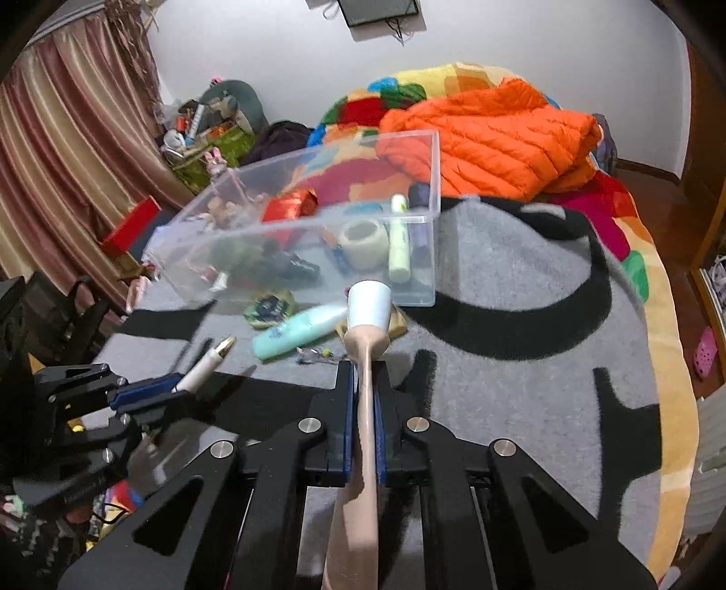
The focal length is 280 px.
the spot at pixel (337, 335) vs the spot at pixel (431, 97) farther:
spot at pixel (431, 97)
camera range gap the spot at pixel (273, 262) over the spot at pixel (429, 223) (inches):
2.1
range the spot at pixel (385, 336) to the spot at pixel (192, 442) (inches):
6.0
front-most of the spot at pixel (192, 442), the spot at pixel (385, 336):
spot at pixel (385, 336)
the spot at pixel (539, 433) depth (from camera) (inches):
4.3
